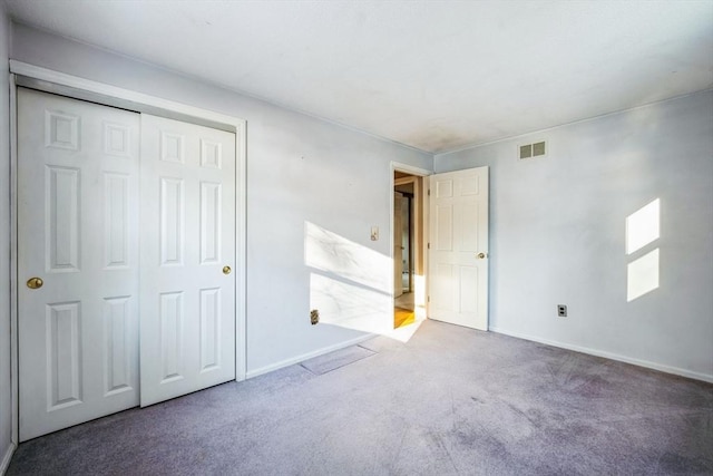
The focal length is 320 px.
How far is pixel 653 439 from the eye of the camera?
1.91 metres

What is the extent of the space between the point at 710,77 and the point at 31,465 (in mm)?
5035

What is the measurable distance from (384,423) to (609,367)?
2295mm

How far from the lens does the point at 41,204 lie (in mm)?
1918

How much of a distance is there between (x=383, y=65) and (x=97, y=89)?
186 cm

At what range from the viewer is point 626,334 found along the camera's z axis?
306 centimetres

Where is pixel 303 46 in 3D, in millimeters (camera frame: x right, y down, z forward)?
(-334, -1210, 2043)

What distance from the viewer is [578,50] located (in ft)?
6.79

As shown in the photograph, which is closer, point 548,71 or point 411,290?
point 548,71

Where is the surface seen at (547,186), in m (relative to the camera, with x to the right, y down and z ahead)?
(2.11, -0.57, 3.57)

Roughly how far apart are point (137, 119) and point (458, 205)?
3.51 m

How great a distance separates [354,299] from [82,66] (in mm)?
2874

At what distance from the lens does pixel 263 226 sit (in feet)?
9.11

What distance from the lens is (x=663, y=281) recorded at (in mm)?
2865

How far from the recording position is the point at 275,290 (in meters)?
2.86

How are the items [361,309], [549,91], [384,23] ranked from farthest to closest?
[361,309] → [549,91] → [384,23]

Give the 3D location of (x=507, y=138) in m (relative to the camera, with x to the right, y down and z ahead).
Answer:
(1.80, -1.18, 3.86)

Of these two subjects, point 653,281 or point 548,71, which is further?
point 653,281

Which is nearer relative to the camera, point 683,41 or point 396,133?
point 683,41

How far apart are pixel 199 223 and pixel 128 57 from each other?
118 cm

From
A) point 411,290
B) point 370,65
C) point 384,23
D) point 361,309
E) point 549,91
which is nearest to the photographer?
point 384,23

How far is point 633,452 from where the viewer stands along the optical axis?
1.80 metres

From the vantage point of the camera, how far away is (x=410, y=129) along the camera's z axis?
3.59m
